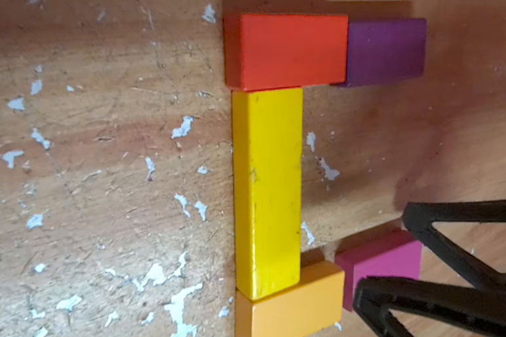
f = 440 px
Could you tell me the width of the yellow bar seen at 263,111? Answer: 31 mm
Give me the direct distance from the purple block seen at 385,43 to the orange block seen at 285,51. Answer: 64 mm
Work out how long the yellow bar seen at 263,111 is. Answer: 89 mm
Which is more close to camera, the purple block seen at 385,43 or the yellow bar seen at 263,111? Answer: the yellow bar
Depth of the orange block seen at 285,51 from the viewer? Answer: 185 mm
